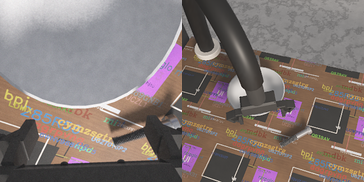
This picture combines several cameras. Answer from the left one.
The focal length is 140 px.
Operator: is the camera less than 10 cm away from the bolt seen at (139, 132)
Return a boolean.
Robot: false
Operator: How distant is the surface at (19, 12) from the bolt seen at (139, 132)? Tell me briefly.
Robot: Looks like 21.0 cm.
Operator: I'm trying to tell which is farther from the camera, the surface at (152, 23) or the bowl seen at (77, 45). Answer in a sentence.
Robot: The bowl seen at (77, 45) is the more distant one.
